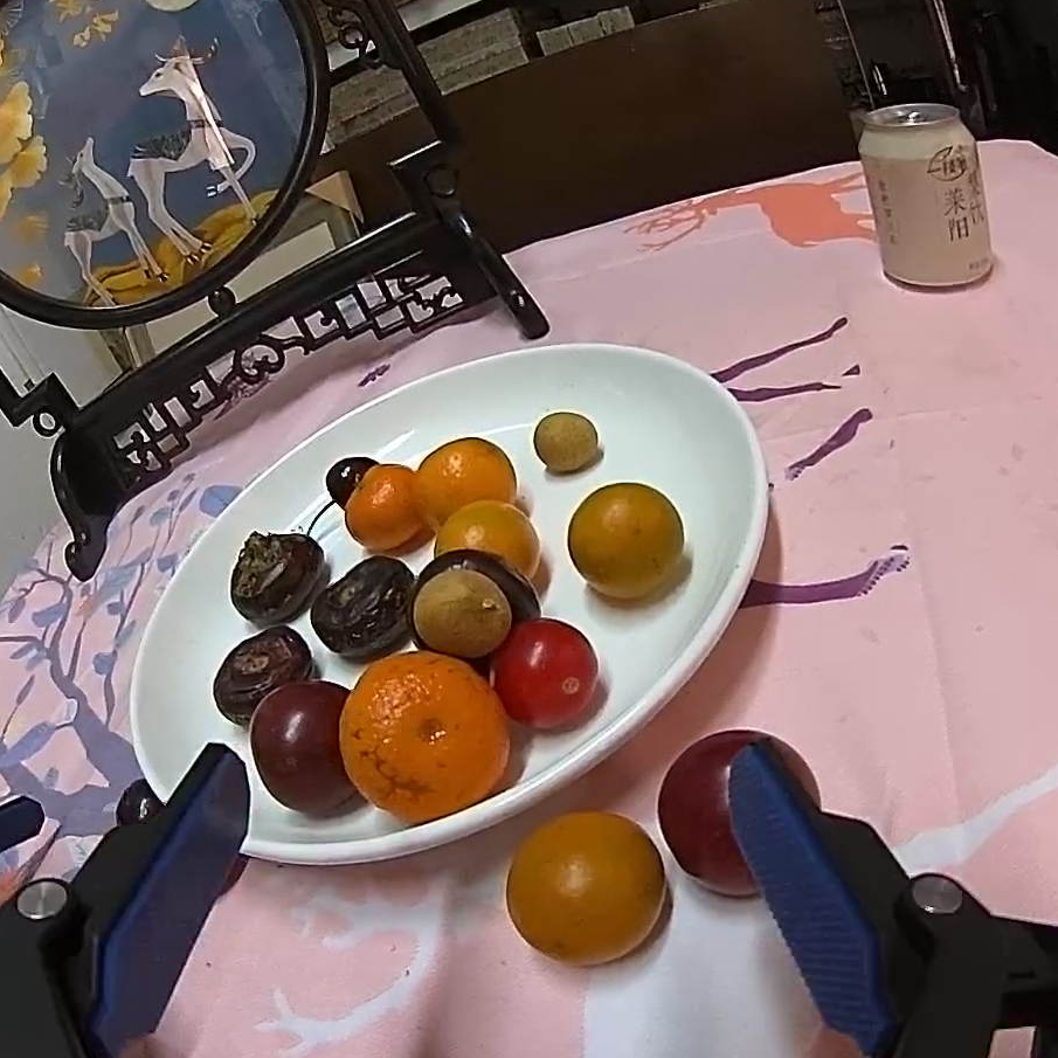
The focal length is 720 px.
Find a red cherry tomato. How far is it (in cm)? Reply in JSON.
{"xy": [546, 664], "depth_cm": 18.9}
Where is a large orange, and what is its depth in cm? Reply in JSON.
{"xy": [422, 727], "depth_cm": 17.3}
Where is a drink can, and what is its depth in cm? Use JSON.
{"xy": [915, 147], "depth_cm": 25.2}
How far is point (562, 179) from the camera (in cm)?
102.4
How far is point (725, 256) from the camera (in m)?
0.411
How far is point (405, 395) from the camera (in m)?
0.355
